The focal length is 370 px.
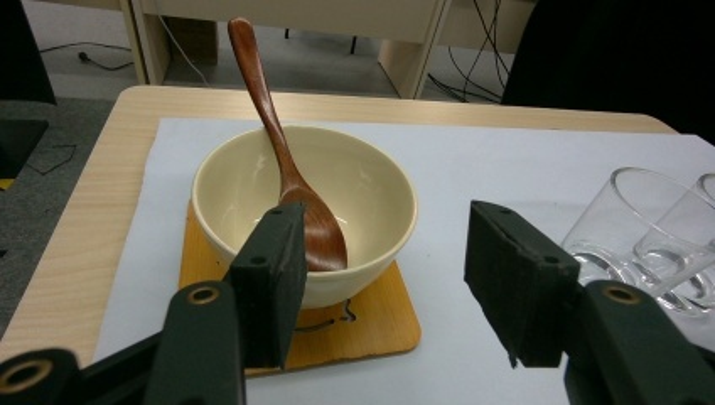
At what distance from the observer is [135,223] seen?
24.9 cm

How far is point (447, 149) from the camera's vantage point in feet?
1.27

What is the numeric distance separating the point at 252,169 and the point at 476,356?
181 millimetres

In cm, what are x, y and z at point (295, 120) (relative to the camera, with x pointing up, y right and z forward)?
(9.2, -6.8, 40.8)

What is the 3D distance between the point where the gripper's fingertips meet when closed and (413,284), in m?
0.15

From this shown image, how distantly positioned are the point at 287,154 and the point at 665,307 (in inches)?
11.91

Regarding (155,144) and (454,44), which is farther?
(454,44)

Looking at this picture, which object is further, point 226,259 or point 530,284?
point 226,259

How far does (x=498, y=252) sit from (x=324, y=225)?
14.5 cm

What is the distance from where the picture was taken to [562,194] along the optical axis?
0.36 m

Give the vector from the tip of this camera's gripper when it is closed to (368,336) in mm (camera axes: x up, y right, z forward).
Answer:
(-71, -3, 100)

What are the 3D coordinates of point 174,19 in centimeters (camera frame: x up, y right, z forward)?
(84.0, -83.1, 165.7)

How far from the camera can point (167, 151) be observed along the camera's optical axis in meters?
0.31

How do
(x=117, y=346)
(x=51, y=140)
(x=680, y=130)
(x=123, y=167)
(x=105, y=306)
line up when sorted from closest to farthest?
(x=117, y=346) < (x=105, y=306) < (x=123, y=167) < (x=680, y=130) < (x=51, y=140)

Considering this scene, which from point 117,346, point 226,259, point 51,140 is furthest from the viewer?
point 51,140

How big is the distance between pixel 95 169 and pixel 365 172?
0.23 metres

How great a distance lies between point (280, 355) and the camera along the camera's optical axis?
75mm

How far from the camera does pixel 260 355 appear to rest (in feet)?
0.24

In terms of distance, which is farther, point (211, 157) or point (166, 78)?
point (166, 78)

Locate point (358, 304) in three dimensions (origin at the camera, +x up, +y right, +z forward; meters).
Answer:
(-0.063, 0.001, 0.228)

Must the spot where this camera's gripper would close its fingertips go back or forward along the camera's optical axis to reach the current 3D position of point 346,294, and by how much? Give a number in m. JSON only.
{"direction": "forward", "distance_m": 0.074}

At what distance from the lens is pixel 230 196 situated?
0.22m

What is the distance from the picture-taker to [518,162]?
39.1cm

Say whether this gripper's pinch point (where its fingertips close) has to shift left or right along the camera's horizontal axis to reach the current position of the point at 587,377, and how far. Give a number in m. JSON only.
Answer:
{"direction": "right", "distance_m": 0.031}

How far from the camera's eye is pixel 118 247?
0.833 feet

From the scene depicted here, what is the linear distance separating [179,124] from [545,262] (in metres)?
0.35

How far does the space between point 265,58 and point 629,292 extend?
7.116 feet
